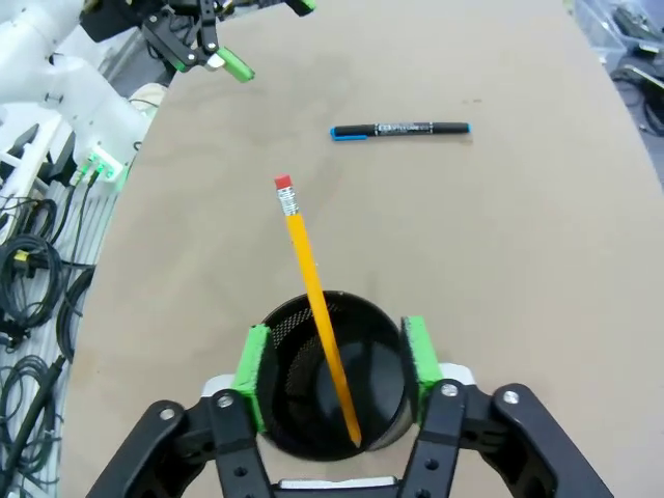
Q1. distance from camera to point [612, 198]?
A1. Somewhere near 25.0 centimeters.

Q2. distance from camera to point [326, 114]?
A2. Somewhere near 37.3 centimeters.

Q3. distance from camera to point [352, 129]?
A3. Somewhere near 34.2 centimeters.

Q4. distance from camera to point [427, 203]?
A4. Somewhere near 29.7 centimeters.

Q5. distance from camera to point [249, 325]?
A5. Somewhere near 29.4 centimeters.

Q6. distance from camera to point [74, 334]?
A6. Somewhere near 53.2 centimeters.

